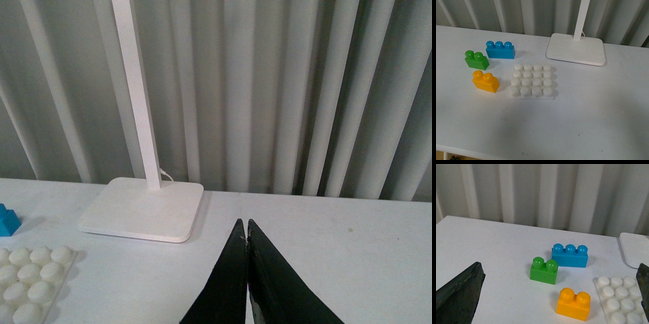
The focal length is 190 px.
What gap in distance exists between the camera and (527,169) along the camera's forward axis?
61.4 centimetres

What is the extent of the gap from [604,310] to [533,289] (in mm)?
161

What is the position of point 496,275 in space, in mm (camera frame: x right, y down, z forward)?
(-116, 79, 472)

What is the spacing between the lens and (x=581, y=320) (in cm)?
38.7

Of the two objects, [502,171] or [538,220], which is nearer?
[502,171]

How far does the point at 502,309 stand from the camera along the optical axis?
395 millimetres

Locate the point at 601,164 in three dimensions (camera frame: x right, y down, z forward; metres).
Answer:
(0.179, -0.240, 0.548)

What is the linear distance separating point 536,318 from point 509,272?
144 millimetres

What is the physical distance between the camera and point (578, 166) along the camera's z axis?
1.898 feet

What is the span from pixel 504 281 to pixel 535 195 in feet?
1.152

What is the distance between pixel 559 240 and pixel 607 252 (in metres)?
0.157

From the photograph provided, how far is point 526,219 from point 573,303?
434 millimetres

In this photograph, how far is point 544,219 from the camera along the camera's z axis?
0.698 metres

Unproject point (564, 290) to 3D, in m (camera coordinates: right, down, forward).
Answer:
(0.044, 0.092, 0.374)

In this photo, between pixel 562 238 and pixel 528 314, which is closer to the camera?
pixel 528 314

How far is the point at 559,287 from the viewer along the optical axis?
453mm

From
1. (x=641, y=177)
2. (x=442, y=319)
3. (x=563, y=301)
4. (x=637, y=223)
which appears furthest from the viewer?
(x=637, y=223)

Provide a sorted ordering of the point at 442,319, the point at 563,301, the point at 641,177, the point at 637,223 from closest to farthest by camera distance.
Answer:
the point at 442,319, the point at 563,301, the point at 641,177, the point at 637,223

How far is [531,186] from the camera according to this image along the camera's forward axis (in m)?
0.654

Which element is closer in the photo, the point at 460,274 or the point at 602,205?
the point at 460,274

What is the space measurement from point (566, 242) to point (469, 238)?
317 millimetres

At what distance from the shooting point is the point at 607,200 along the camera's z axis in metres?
0.654

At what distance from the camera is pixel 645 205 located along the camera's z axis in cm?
62.0
